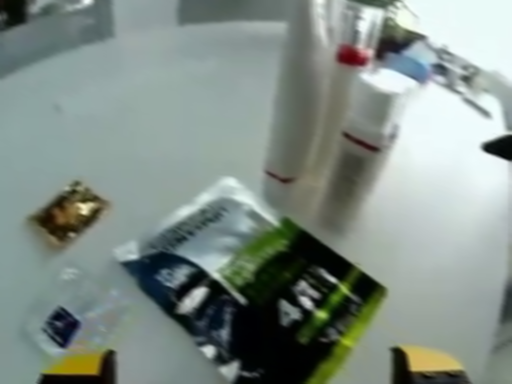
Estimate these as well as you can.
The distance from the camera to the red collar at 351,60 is 7 inches.
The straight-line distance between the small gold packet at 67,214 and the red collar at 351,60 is 10 inches.
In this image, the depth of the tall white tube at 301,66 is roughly 6 inches.
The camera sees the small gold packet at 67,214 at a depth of 8 inches.
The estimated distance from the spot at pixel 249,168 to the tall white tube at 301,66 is 5 inches.
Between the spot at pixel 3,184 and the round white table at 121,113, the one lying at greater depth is the round white table at 121,113.
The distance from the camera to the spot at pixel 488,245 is 9 inches.
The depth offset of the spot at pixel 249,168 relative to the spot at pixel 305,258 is 3 inches.
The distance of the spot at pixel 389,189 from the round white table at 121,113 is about 13 inches.
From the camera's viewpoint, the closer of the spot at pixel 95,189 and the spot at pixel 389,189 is the spot at pixel 95,189.
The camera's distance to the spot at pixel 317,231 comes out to 9 inches.
